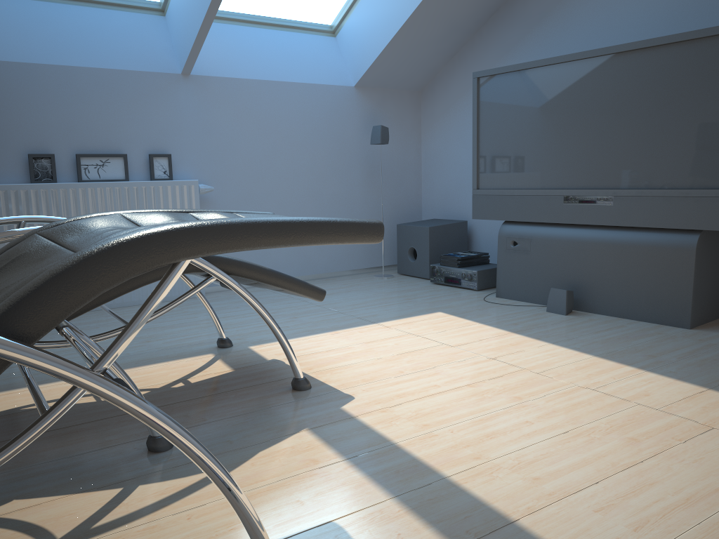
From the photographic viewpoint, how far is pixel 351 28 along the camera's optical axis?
16.0 ft

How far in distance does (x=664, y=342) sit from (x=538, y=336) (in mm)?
563

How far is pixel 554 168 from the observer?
366 cm

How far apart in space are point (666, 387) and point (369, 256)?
10.3 ft

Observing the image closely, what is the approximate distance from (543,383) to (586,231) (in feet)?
4.79

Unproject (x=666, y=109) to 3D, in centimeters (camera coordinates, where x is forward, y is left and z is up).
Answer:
(312, -154, 81)

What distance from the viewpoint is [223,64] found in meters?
4.37

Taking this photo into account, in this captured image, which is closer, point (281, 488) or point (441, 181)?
point (281, 488)

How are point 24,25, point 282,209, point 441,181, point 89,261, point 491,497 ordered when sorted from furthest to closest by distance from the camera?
point 441,181 > point 282,209 > point 24,25 > point 491,497 > point 89,261

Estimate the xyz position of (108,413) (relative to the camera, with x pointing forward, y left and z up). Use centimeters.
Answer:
(216, 87, -50)

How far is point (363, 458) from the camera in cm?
176

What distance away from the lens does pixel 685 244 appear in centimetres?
309

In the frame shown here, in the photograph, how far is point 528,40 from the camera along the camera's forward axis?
4320 mm

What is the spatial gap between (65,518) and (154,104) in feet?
10.4

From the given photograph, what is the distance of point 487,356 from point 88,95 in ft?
9.55

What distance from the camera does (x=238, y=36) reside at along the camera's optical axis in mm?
4563

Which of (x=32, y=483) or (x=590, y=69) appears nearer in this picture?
(x=32, y=483)

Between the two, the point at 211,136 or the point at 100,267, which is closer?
the point at 100,267

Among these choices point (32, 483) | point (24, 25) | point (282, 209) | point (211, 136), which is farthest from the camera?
point (282, 209)

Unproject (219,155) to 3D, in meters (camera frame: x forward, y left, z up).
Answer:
(4.37, 0.98, 0.80)

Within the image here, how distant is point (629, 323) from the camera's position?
10.7 feet

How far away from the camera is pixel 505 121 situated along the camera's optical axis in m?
3.89

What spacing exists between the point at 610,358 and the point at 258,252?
2.73 meters
